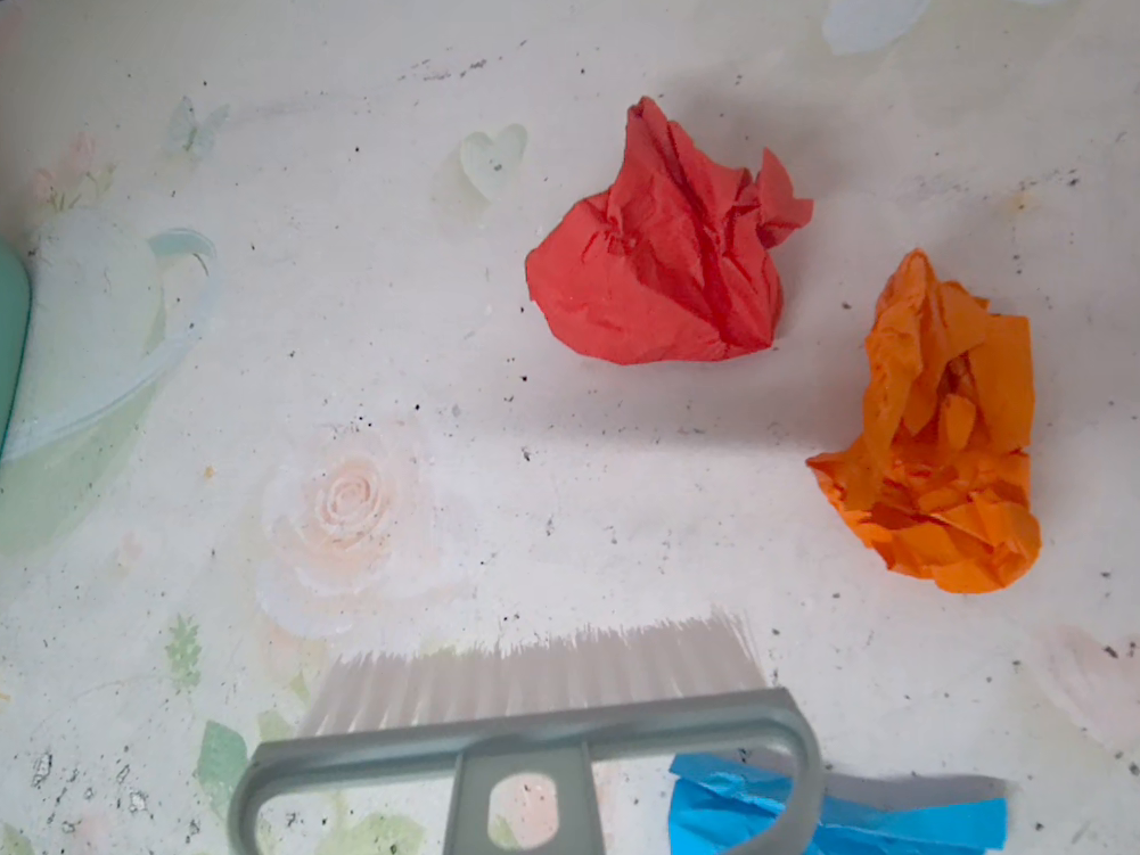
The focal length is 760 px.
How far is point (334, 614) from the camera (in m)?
0.337
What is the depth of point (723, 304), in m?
0.273
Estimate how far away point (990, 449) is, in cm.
22.6
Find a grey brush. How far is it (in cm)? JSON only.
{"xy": [521, 738], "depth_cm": 13.4}
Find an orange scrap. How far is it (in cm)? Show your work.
Location: (938, 430)
Opposite edges: (895, 572), (1008, 316)
Size in the image = √((1008 − 895)² + (572 − 316)²) = 280 px
Physical size ≈ 8.4 cm
Depth = focal length × physical size ÷ size in the image = 760 × 8.4 ÷ 280 = 22.8 cm
